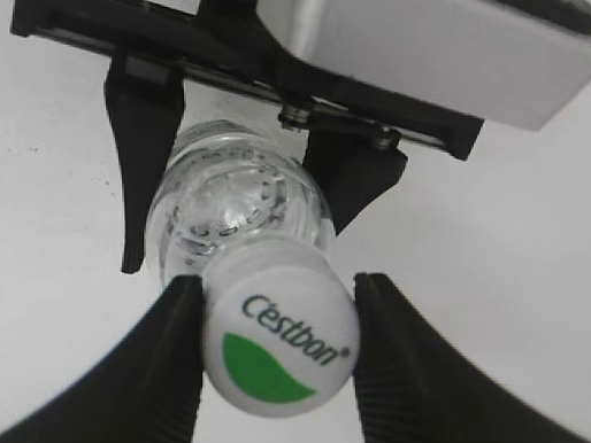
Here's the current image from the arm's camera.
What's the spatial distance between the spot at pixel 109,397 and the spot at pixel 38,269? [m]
0.203 m
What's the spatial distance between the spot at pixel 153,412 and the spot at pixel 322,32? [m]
0.065 m
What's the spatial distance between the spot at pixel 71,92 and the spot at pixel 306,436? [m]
0.210 m
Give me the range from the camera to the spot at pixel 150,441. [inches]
3.0 in
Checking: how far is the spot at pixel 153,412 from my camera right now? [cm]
7.9 cm
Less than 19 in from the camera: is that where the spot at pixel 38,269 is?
yes
